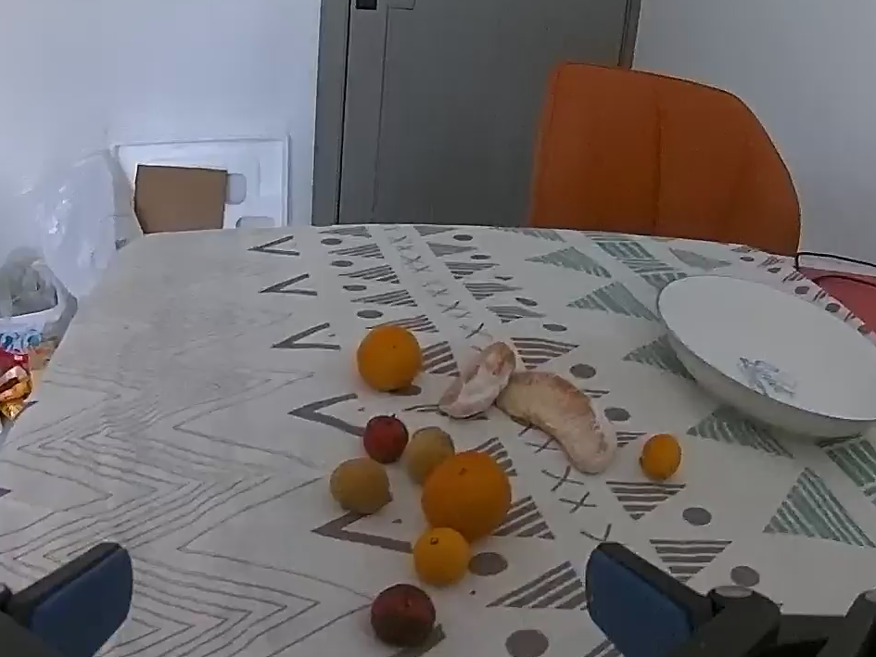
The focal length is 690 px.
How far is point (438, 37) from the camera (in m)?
1.64
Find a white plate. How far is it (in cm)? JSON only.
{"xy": [773, 354], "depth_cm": 48.2}
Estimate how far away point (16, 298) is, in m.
1.60
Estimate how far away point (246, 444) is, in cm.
36.5
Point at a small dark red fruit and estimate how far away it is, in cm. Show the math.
Location: (402, 617)
Opposite edges: (370, 615), (435, 615)
Size in pixels = 435 − 370 = 65 px
True size ≈ 2.6 cm
Depth = focal length × true size / size in pixels = 690 × 2.6 / 65 = 27.6 cm
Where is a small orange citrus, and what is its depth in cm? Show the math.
Location: (469, 492)
Opposite edges: (436, 526), (498, 465)
Size in pixels = √((498 − 436)² + (526 − 465)²) = 87 px
True size ≈ 4.0 cm
Depth = focal length × true size / size in pixels = 690 × 4.0 / 87 = 31.7 cm
